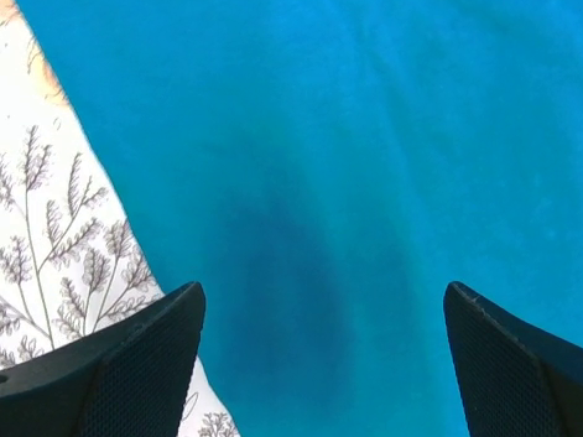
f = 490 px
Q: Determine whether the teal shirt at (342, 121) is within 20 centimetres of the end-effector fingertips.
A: yes
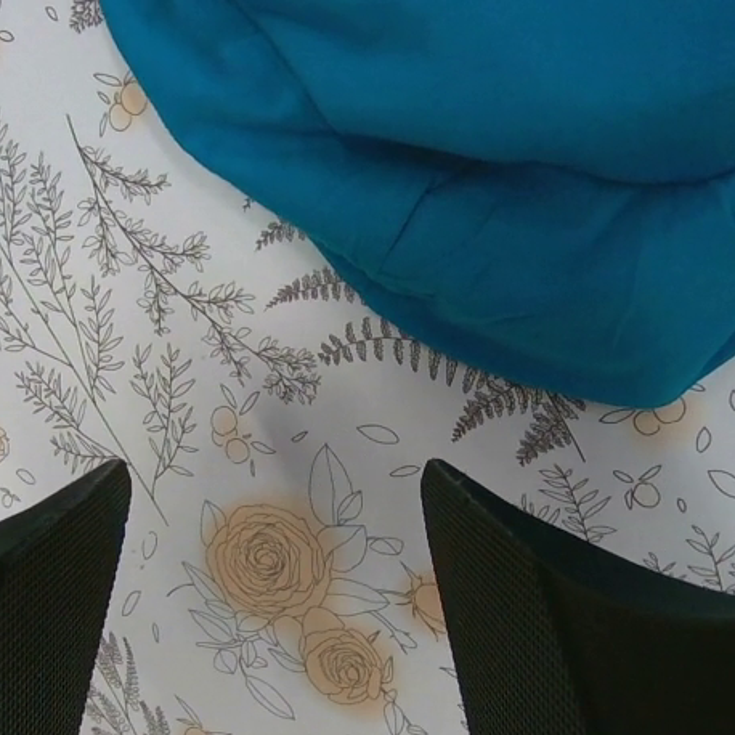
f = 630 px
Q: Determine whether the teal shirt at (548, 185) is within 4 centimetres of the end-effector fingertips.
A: no
